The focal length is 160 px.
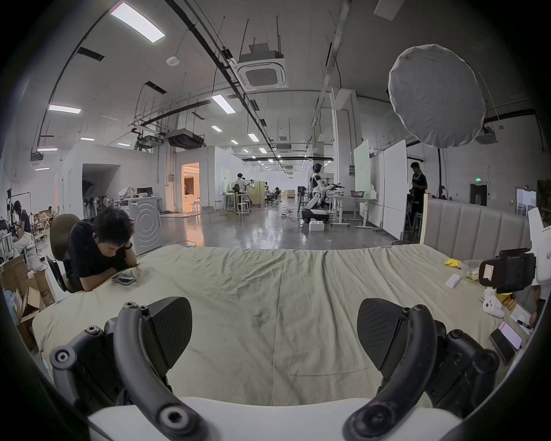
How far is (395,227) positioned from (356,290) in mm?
2730

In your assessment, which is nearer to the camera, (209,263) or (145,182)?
(209,263)

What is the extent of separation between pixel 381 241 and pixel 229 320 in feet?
9.893

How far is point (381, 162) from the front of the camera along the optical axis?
9.887 ft

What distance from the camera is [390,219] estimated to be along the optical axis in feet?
8.899

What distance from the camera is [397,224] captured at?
2403 millimetres

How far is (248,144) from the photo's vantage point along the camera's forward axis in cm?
743.7

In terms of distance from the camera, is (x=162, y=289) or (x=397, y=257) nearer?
(x=162, y=289)

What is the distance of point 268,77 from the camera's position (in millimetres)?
2477

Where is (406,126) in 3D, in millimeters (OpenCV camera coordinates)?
(1004, -726, 843)

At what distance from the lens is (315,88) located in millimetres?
4707

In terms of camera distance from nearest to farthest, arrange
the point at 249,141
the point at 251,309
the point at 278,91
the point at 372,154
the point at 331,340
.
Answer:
the point at 331,340
the point at 251,309
the point at 372,154
the point at 278,91
the point at 249,141

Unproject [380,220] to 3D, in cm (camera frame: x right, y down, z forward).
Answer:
(235.1, -2.6, 320.8)

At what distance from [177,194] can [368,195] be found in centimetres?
746.8

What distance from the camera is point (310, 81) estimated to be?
4.263 metres

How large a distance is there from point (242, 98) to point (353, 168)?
4330 mm

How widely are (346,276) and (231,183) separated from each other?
747.2 cm

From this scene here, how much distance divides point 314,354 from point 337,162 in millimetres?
6078

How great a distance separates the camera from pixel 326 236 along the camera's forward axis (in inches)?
121.01

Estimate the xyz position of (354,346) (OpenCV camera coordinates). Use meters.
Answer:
(0.193, 0.306, 0.290)

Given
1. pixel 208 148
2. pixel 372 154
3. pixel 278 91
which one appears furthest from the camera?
pixel 208 148

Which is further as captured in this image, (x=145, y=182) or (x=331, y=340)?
(x=145, y=182)

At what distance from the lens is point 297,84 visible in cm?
457.1
